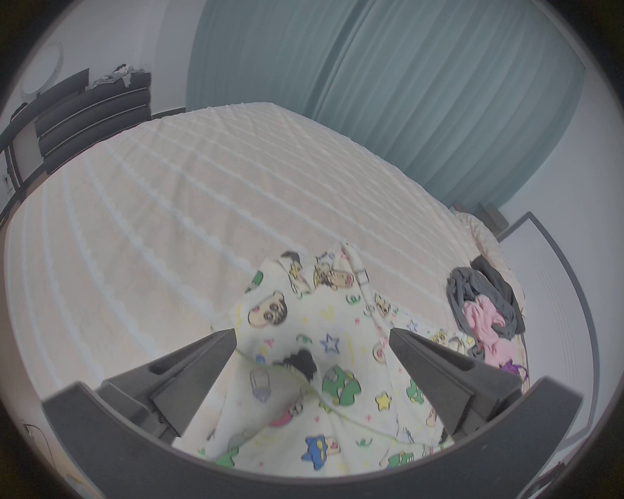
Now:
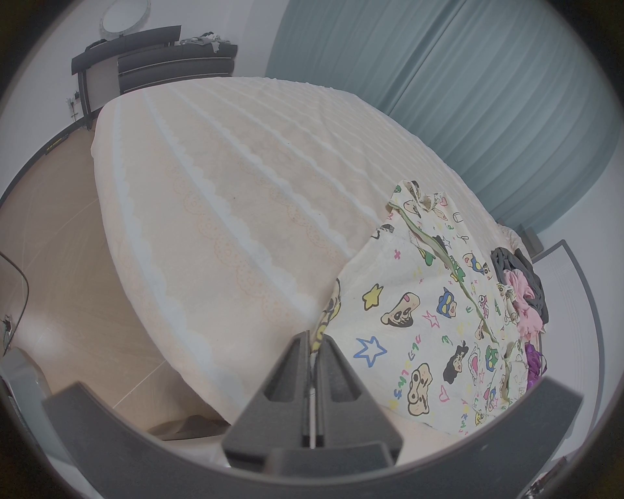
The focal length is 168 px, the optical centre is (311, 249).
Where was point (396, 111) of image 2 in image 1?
[324, 112]
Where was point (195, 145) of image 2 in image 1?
out of view
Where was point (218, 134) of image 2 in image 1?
[57, 310]
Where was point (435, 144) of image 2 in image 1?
[372, 139]
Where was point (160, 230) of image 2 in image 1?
out of view
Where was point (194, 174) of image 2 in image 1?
out of view
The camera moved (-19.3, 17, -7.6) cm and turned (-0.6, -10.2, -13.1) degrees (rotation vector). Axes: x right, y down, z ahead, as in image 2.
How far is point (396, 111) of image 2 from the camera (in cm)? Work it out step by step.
Same point in image 1: (324, 112)
Lens distortion: too large to triangulate
Depth ≈ 107.2 cm
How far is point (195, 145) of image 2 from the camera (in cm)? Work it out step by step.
Same point in image 1: out of view, so can't triangulate
Depth ≈ 16.8 cm
